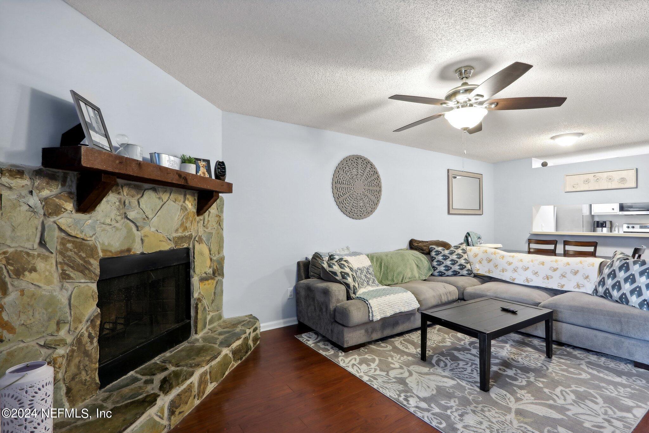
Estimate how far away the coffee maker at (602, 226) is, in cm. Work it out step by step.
Endpoints: (593, 226), (612, 226)
True size ≈ 29.9 cm
Size in the image = 612 - 593 = 19 px
Focal length ≈ 300 px
Depth = focal length * true size / size in the image = 300 * 29.9 / 19 = 472.1 cm
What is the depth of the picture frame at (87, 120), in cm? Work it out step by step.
Endpoints: (72, 90), (72, 145)
True size ≈ 30.0 cm
Size in the image = 145 - 90 = 55 px
Depth = focal length * true size / size in the image = 300 * 30.0 / 55 = 163.6 cm
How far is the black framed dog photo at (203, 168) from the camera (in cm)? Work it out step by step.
Endpoints: (194, 158), (211, 178)
True size ≈ 22.6 cm
Size in the image = sqrt((211 - 194)^2 + (178 - 158)^2) = 26 px
Depth = focal length * true size / size in the image = 300 * 22.6 / 26 = 260.8 cm
